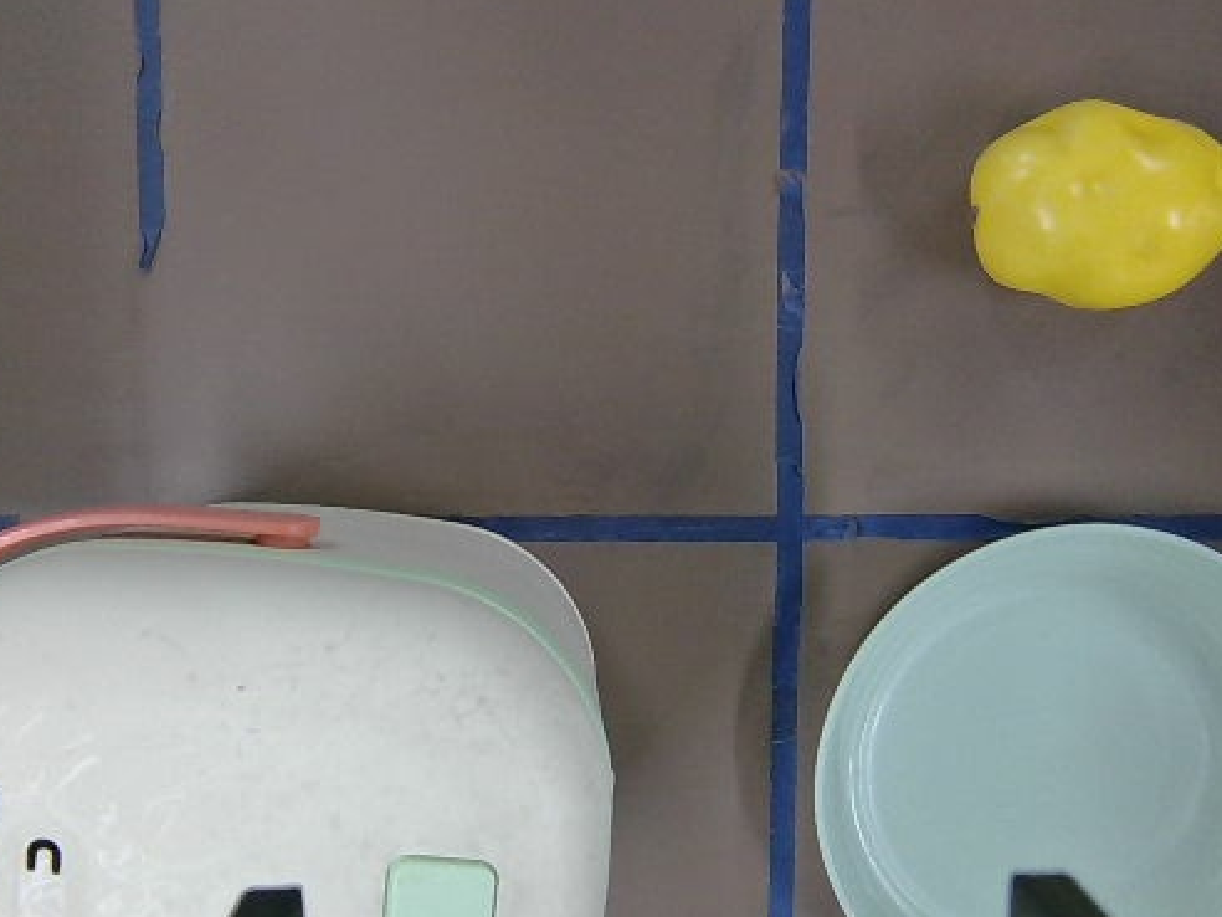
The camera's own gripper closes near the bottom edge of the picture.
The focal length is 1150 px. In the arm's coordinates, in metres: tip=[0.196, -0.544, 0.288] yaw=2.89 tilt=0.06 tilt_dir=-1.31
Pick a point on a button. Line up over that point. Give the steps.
Button: at (440, 898)
Going straight down, the gripper lands at: (620, 607)
Error right in the image ~ -0.045 m
Error up in the image ~ -0.042 m
Image right, in the arm's axes = (cos(yaw), sin(yaw)) = (cos(2.89), sin(2.89)) = (-0.969, 0.249)
Image up, in the arm's axes = (-sin(yaw), cos(yaw)) = (-0.249, -0.969)
Move = error right * image right + error up * image up = -0.045 * (-0.969, 0.249) + (-0.042) * (-0.249, -0.969) = (0.054, 0.029) m
Goal = tip + move = (0.196, -0.544) + (0.054, 0.029) = (0.250, -0.515) m
Distance to move = sqrt(0.054**2 + 0.029**2) = 0.061 m
Lined up before the move (within 0.02 m)? 0.061 >= 0.02, so no
